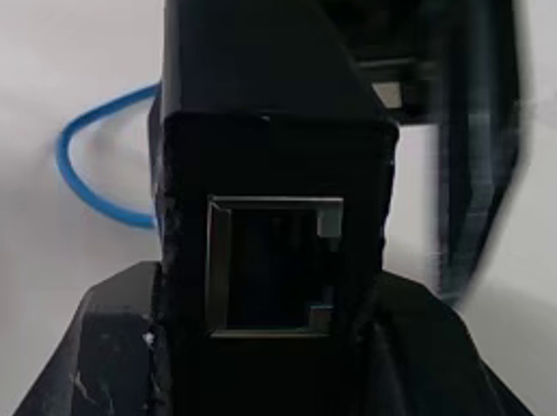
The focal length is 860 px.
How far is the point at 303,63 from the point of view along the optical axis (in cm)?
8.8

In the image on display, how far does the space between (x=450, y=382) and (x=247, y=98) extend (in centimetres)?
3.1

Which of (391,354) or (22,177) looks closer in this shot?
(391,354)

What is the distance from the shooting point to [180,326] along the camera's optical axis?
7.9cm

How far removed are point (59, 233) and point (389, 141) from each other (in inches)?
8.22

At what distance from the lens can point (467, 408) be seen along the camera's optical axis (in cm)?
7.2

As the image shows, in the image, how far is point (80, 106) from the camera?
331mm

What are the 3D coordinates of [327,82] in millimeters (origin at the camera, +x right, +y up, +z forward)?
(4, 12, 84)

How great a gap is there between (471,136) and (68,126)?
0.20 metres

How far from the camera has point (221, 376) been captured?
0.264ft

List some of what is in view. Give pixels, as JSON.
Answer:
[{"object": "cable", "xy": [63, 156]}]

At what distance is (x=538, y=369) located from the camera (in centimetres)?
31.5

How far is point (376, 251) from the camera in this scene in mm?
80

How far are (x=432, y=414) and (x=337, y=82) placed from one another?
0.03 meters

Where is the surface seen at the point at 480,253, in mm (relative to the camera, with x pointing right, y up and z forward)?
(34, -8, 154)

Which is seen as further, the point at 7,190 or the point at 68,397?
the point at 7,190

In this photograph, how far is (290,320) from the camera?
0.08 meters
